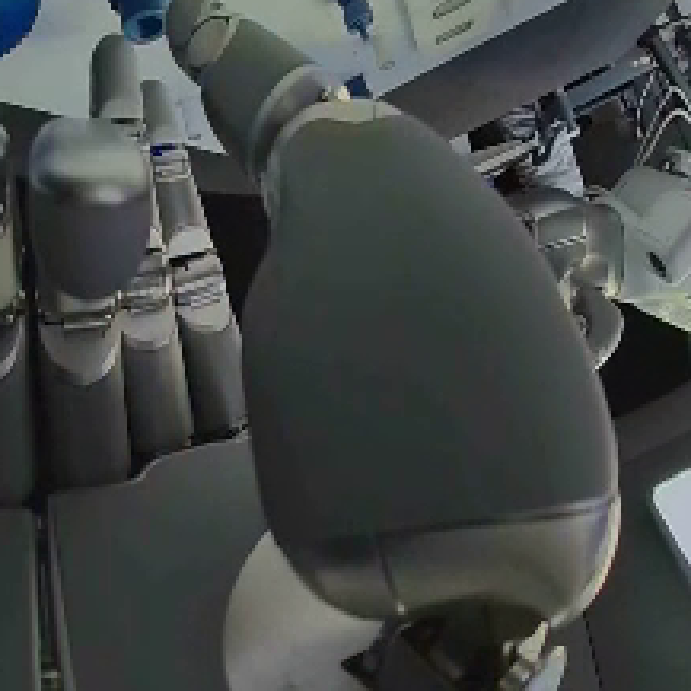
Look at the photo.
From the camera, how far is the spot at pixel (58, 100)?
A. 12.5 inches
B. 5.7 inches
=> B
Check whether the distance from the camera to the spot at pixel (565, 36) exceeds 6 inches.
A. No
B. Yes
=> B
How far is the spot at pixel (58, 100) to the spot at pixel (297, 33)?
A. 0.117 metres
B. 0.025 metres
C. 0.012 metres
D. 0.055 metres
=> A
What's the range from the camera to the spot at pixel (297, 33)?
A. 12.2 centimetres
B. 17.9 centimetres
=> B
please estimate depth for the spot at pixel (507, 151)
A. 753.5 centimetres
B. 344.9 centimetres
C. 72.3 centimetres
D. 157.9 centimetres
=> D
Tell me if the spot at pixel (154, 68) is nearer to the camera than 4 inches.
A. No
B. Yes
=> A
